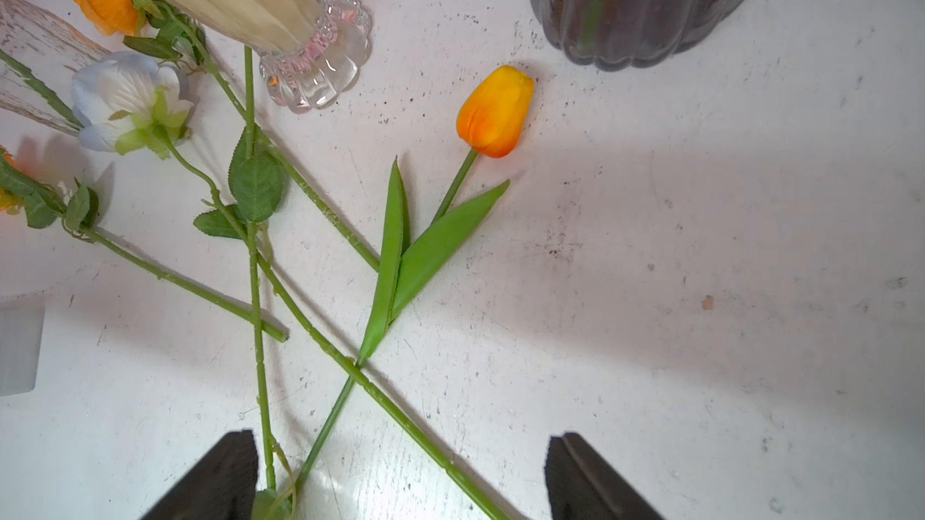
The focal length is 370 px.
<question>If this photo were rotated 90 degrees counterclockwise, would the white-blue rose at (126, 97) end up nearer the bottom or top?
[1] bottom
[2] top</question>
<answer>1</answer>
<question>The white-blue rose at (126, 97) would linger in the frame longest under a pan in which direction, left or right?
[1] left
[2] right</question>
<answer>1</answer>
